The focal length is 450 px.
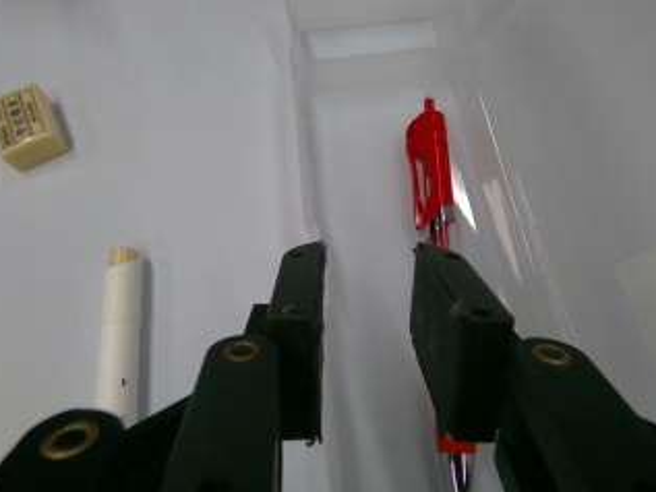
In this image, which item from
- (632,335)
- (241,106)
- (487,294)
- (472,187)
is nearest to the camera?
(487,294)

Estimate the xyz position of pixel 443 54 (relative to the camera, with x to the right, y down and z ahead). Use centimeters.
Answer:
(5.3, -8.8, 20.6)

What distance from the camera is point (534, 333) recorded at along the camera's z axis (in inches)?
5.97

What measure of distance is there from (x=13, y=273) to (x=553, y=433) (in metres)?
0.19

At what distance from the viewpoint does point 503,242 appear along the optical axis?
0.545 feet

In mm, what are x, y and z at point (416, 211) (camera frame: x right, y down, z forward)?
(33, -13, 167)

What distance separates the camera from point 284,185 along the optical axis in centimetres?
18.2

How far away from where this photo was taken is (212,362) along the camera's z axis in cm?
6.6

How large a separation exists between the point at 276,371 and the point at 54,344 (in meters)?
0.13

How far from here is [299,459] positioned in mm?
139

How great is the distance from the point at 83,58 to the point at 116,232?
10.2 cm

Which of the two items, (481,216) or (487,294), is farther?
(481,216)

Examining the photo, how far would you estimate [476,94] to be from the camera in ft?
0.64

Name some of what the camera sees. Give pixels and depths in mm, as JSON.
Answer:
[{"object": "red pen", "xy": [429, 166], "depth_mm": 169}]

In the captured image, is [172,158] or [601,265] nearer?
[601,265]

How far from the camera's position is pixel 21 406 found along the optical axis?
15.0 cm

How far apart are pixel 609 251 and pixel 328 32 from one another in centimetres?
15.6

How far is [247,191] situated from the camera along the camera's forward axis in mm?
181
